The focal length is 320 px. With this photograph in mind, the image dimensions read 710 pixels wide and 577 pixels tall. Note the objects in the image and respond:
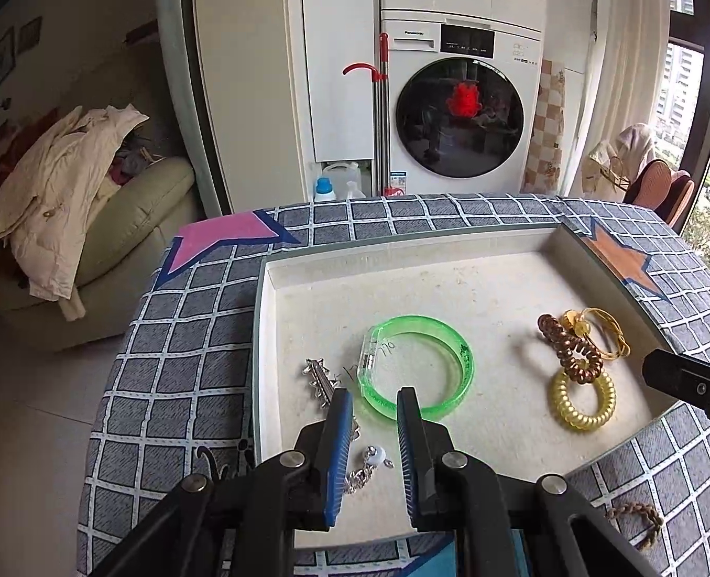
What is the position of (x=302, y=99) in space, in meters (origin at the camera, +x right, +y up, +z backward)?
(-0.175, 0.602, -0.893)

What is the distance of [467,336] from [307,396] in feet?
0.394

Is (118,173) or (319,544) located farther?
(118,173)

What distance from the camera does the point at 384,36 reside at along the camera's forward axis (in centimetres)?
72.3

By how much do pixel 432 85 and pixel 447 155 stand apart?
0.288m

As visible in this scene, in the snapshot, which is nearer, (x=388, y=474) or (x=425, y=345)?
(x=388, y=474)

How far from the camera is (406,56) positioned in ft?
2.925

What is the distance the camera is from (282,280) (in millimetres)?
267

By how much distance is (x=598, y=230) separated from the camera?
0.330 metres

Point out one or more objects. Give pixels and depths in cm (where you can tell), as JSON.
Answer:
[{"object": "white tray", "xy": [268, 324], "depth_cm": 22.9}, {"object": "silver chain", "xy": [372, 460]}, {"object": "brown coil tie", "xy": [571, 350]}, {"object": "yellow coil tie", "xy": [582, 402]}, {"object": "yellow cord bracelet", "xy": [608, 334]}, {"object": "washing machine", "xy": [461, 114], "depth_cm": 101.9}]

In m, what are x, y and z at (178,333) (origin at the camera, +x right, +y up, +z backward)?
(-0.156, -0.036, -0.253)

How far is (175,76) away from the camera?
0.694 m

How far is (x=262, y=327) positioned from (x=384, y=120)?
3.081 ft

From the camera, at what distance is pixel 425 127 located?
106.5cm

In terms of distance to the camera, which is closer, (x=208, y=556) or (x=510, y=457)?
(x=208, y=556)

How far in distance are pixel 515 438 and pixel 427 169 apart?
1.175 m

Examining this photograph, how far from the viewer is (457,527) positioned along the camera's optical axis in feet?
0.180

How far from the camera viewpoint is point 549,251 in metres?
0.292
